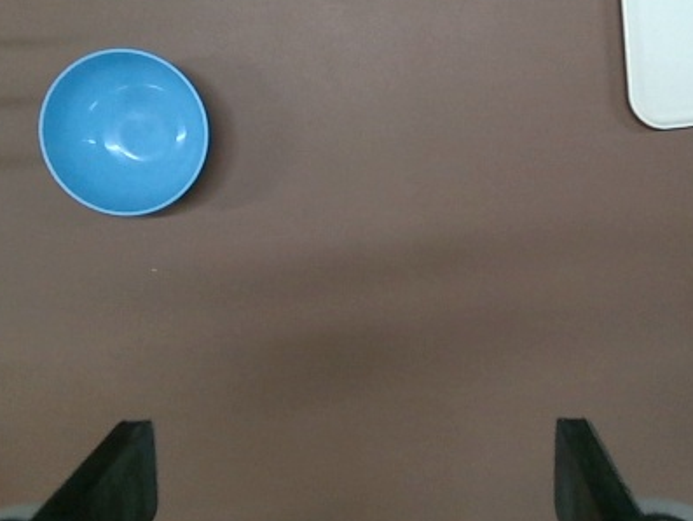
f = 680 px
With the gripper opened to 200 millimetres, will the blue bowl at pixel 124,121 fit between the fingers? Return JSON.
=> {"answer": true}
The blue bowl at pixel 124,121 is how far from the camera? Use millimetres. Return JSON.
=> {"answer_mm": 575}
